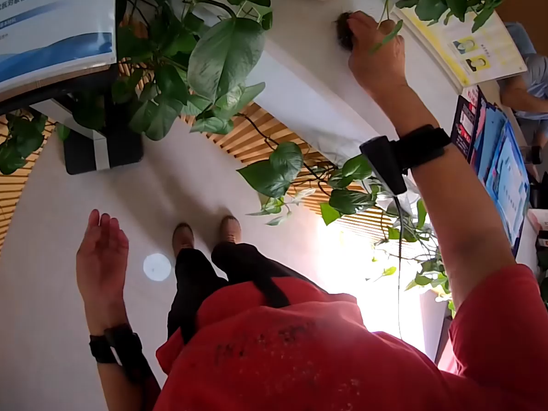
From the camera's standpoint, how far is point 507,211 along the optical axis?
0.468m

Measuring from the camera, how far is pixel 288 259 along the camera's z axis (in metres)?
1.309

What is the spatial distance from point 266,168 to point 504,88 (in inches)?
40.31

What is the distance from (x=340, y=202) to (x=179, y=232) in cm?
73.8

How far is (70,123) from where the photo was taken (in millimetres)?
836

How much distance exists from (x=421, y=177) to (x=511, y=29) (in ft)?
4.459

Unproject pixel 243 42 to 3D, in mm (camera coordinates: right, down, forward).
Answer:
(-32, -153, 236)

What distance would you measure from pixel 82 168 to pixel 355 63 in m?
1.078

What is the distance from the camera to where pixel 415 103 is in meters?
0.263

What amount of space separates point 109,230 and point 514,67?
0.674 meters

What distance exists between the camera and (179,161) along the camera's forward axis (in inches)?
43.90

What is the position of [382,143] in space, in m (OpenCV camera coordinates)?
(0.119, -0.067, 0.292)

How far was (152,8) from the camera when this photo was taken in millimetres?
350

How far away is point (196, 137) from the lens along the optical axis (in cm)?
111.3

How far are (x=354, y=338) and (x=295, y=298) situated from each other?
0.538 feet

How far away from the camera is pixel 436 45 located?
14.53 inches

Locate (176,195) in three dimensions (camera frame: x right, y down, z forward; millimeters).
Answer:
(-412, -34, 1146)

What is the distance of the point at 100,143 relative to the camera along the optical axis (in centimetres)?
94.6
